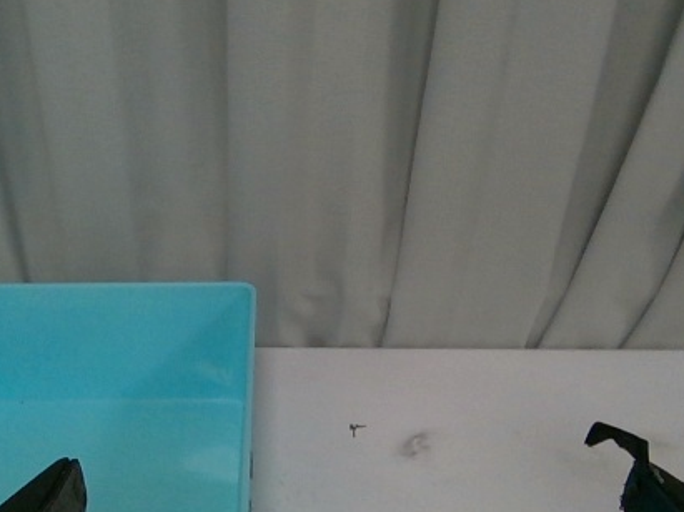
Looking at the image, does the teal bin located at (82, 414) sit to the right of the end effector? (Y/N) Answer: N
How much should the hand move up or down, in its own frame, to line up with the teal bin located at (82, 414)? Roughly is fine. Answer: down 0.24 meters
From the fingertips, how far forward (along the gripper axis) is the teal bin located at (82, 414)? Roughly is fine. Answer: 0.33 meters
